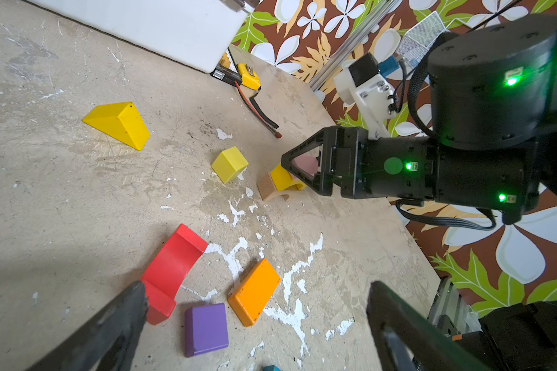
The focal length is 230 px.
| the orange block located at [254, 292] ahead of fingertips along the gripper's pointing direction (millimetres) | 83 |
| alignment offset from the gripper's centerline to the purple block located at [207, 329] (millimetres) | left by 38 / down by 97 |
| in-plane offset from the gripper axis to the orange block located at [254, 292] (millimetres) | left by 1 / down by 112 |
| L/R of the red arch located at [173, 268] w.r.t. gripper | left |
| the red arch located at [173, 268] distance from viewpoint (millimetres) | 187 |
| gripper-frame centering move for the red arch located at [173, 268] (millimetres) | left by 68 / down by 66 |
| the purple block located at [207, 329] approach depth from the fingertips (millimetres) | 43 |
